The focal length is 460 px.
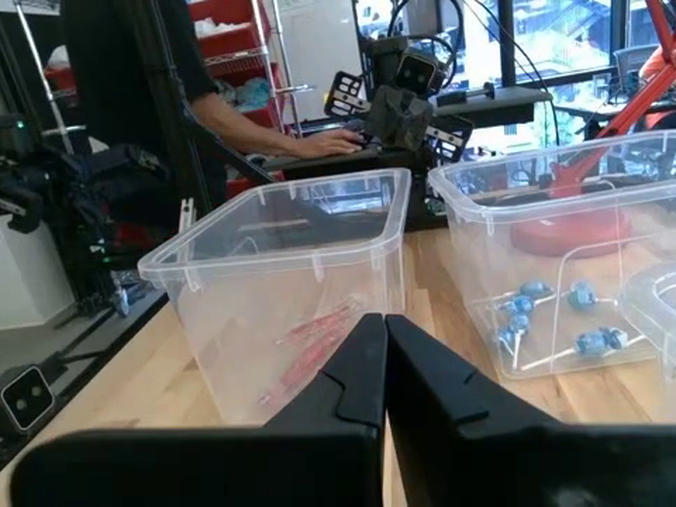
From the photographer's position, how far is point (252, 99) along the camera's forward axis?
2.348 metres

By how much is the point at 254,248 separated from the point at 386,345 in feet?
1.337

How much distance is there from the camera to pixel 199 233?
1.276 feet

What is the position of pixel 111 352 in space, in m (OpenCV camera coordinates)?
(-0.260, 0.115, 0.530)

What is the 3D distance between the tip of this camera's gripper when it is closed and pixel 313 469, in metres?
0.076

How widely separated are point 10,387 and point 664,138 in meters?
0.628

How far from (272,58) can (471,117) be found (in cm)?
146.5

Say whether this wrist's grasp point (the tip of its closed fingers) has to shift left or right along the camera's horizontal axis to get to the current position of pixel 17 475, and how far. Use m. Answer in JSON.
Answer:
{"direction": "left", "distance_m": 0.037}

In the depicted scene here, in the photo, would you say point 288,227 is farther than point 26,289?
No

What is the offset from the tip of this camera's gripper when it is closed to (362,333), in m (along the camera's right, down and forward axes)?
(-0.007, -0.003, -0.017)

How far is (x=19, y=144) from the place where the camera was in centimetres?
67.4

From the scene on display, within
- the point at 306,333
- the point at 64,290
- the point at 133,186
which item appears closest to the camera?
the point at 306,333

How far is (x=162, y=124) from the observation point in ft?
2.356

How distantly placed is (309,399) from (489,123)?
1191 mm

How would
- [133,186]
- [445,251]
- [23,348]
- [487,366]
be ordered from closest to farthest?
[487,366] → [445,251] → [133,186] → [23,348]

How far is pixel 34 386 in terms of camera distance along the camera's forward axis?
407 mm

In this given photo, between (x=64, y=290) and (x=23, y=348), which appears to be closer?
(x=23, y=348)

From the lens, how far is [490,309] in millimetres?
341

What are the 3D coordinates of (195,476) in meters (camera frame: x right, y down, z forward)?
(-0.011, 0.017, 0.035)

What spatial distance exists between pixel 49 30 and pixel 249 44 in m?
1.133

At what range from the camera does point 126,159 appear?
0.787 metres

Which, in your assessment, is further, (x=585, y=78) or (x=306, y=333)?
(x=585, y=78)

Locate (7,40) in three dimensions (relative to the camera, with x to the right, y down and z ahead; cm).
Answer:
(-164.4, -106.2, 228.5)

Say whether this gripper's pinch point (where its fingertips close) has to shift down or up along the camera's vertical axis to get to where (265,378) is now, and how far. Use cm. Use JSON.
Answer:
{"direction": "down", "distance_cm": 7.4}

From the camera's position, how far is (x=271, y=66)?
228.6 cm

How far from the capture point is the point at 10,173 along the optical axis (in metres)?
0.633

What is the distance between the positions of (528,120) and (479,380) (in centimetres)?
120.8
